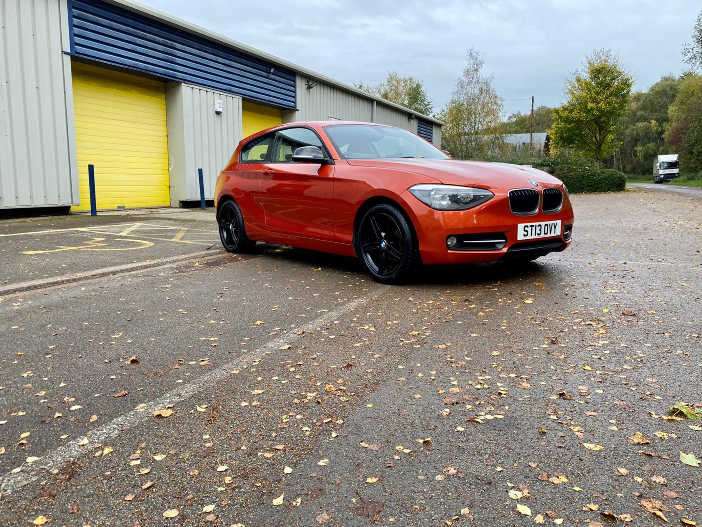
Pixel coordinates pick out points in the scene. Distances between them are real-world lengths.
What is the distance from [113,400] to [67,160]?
1036 cm

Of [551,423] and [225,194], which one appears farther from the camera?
[225,194]

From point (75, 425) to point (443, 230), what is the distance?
308 cm

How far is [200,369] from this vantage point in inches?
119

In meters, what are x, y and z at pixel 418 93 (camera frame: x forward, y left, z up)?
(56.34, -6.98, 17.53)

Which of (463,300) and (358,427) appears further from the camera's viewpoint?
(463,300)

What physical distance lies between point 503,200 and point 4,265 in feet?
17.0

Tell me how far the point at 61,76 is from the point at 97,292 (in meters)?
8.39

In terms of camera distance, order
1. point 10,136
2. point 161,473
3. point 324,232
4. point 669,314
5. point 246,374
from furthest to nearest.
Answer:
point 10,136 > point 324,232 > point 669,314 > point 246,374 > point 161,473

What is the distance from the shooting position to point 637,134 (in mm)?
72625

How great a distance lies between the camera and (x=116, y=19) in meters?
12.2

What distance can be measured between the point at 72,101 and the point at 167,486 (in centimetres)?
1158

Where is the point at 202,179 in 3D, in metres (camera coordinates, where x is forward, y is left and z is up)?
(14.30, 3.89, 2.20)

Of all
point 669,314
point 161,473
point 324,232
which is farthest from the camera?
point 324,232

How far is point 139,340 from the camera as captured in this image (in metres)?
3.51

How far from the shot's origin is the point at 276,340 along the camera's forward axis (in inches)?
137

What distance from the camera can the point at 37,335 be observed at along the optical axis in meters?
3.58

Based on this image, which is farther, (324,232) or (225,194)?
(225,194)

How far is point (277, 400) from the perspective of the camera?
8.52ft

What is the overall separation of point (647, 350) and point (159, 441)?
2.69 metres

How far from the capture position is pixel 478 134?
30781 mm

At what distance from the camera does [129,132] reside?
13.5m

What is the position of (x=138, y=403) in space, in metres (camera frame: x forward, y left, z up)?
(2.58, 1.01, -0.66)
